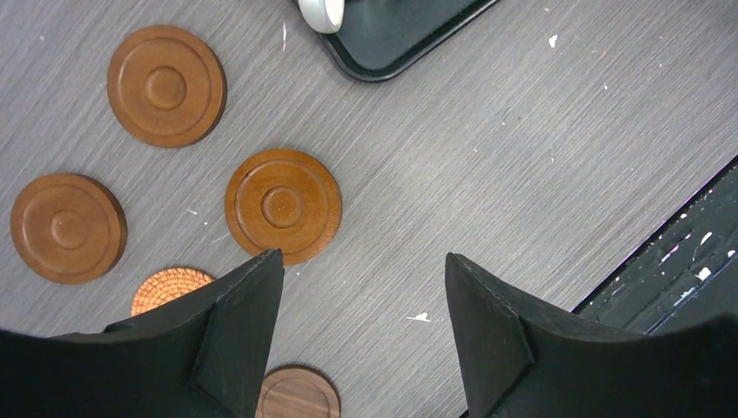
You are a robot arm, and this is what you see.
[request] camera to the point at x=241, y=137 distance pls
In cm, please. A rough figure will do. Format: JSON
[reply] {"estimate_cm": 35}
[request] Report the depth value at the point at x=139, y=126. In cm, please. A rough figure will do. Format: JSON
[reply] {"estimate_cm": 35}
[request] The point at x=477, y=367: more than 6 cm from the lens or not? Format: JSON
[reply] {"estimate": true}
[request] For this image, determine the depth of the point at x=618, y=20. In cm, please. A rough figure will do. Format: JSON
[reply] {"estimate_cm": 33}
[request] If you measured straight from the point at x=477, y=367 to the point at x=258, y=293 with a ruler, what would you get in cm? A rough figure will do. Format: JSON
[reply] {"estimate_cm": 7}
